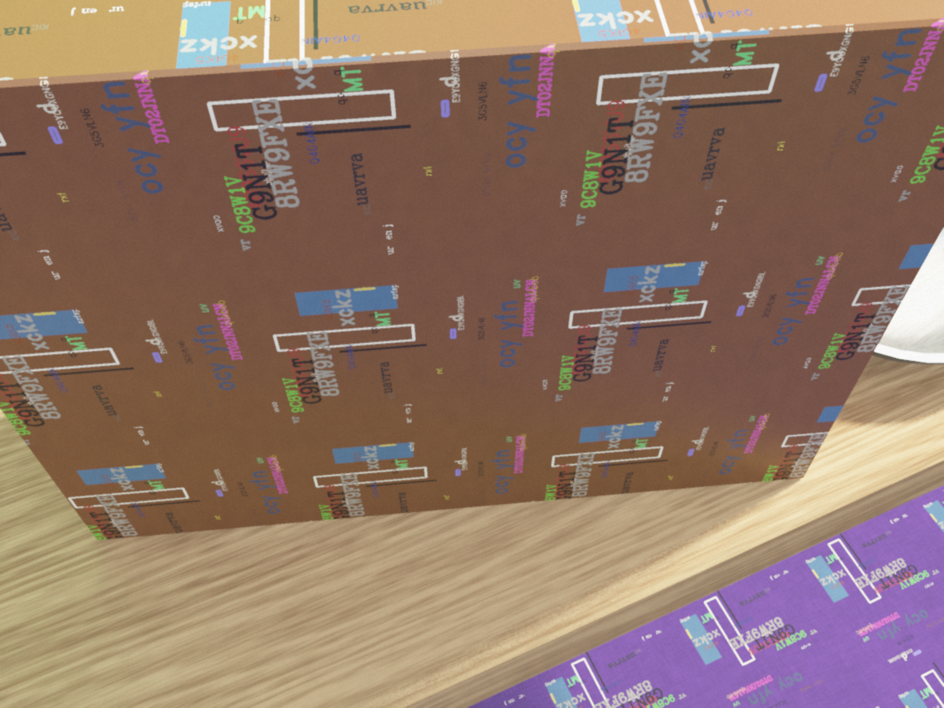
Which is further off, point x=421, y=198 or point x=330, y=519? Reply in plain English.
Depth comparison of point x=421, y=198 and point x=330, y=519: the farther is point x=330, y=519.
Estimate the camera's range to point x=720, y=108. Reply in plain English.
The distance from the camera to point x=720, y=108 is 6.8 inches.
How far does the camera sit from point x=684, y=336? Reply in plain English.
Seen from the camera, point x=684, y=336 lies at a depth of 9.0 inches.
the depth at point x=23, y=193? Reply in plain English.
Relative to the camera, point x=23, y=193 sits at a depth of 6.8 inches.
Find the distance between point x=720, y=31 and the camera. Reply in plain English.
Point x=720, y=31 has a depth from the camera of 6.3 inches.
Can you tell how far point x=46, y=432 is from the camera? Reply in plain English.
Relative to the camera, point x=46, y=432 sits at a depth of 9.3 inches.
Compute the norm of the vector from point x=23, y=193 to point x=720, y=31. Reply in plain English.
The segment joining point x=23, y=193 and point x=720, y=31 has a length of 4.7 inches.
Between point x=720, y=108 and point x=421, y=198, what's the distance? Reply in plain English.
The 3D distance between point x=720, y=108 and point x=421, y=198 comes to 2.1 inches.
